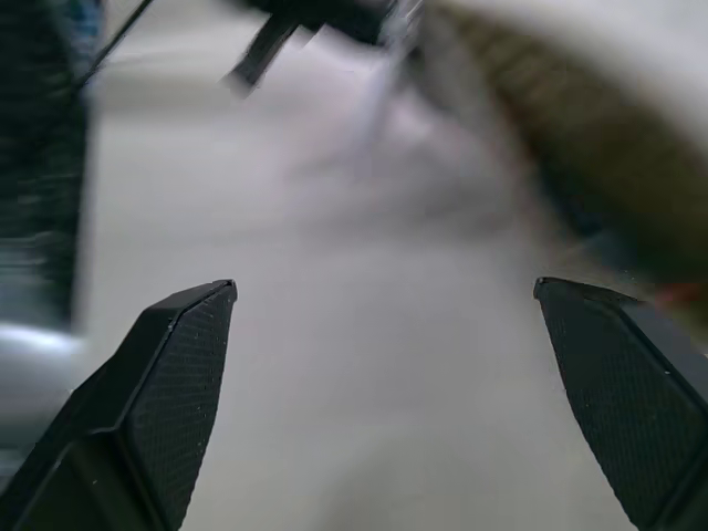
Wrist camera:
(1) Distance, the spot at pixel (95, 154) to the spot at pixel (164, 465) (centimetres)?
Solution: Close to 24cm.
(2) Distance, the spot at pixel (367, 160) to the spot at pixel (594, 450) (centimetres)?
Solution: Close to 19cm.
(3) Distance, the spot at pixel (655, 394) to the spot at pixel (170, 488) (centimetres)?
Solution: Close to 7cm.
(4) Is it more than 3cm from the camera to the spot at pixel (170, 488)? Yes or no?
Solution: Yes.
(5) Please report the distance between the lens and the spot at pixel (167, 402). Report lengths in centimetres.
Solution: About 6cm.
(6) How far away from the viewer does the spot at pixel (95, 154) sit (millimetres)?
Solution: Somewhere near 246mm.
